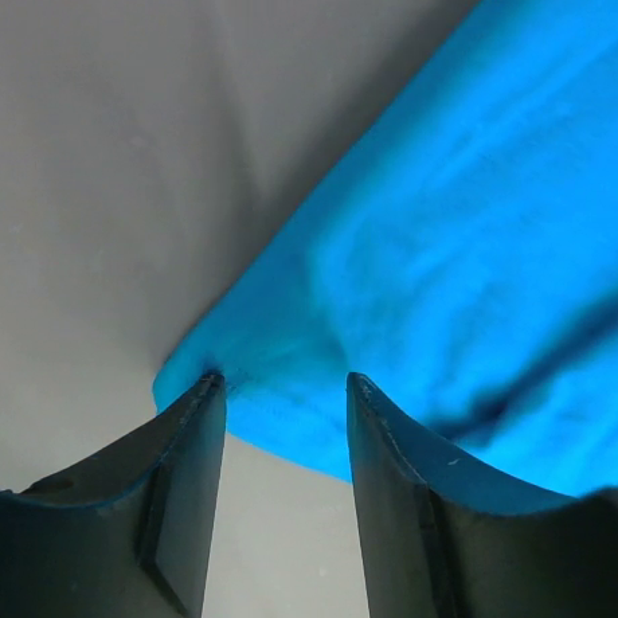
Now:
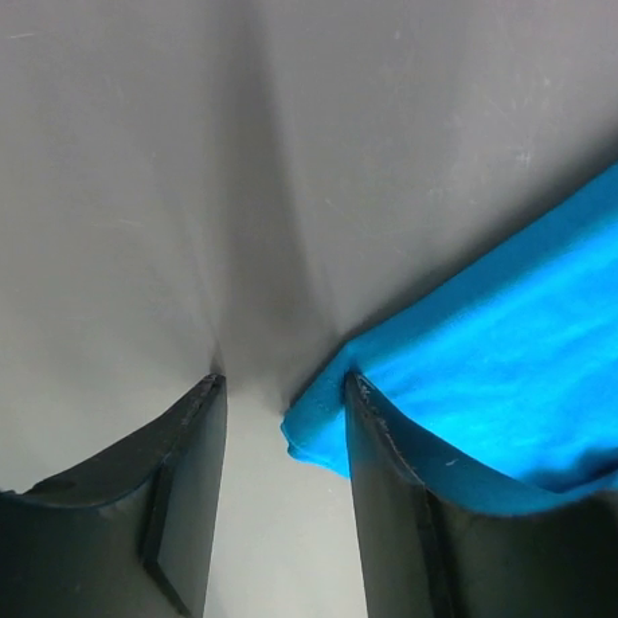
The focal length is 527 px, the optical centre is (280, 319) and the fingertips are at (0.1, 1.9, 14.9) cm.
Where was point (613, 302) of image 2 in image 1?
[461, 220]
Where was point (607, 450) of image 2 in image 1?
[494, 391]
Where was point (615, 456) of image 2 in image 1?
[502, 396]
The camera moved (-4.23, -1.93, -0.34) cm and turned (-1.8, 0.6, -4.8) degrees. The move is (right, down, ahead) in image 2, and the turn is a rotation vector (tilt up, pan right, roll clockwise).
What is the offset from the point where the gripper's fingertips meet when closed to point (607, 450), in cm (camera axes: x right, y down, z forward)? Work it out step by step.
Same point in image 1: (494, 391)
Lens distortion: small
With the camera's turn undone = (494, 391) rotated by (1.8, -0.6, 4.8) degrees = (481, 391)
Disparity in x = 481 − 607 = -126 px
Pixels from centre = 481 − 280 = 201 px
Depth = (focal length × move right − pixels from centre × move ahead) ÷ disparity = (527 × (-4.23) − 201 × (-0.34)) ÷ (-126) = (-2229.21 − (-68.34)) ÷ (-126) = -2160.87 ÷ (-126) = 17.1 cm
Right of the camera ≈ 10.8 cm
Down from the camera ≈ 4.3 cm
Offset = (right, down, depth) − fingertips = (10.8, 4.3, 17.1) − (0.1, 1.9, 14.9) = (10.7, 2.4, 2.2) cm
Between the fingers? no
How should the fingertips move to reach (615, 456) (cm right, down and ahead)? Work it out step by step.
Same point in image 1: (502, 396)
Lens distortion: small
With the camera's turn undone = (502, 396) rotated by (1.8, -0.6, 4.8) degrees = (488, 397)
Disparity in x = 488 − 615 = -127 px
Pixels from centre = 488 − 280 = 208 px
Depth = (focal length × move right − pixels from centre × move ahead) ÷ disparity = (527 × (-4.23) − 208 × (-0.34)) ÷ (-127) = (-2229.21 − (-70.72)) ÷ (-127) = -2158.49 ÷ (-127) = 17.0 cm
Right of the camera ≈ 11.0 cm
Down from the camera ≈ 4.5 cm
Offset = (right, down, depth) − fingertips = (11.0, 4.5, 17.0) − (0.1, 1.9, 14.9) = (10.9, 2.6, 2.1) cm
Between the fingers? no
